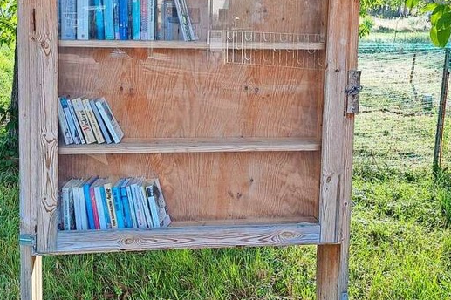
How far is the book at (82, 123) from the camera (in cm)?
211.9
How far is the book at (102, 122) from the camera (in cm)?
215.6
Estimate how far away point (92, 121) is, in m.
2.14
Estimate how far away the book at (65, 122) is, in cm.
206.6
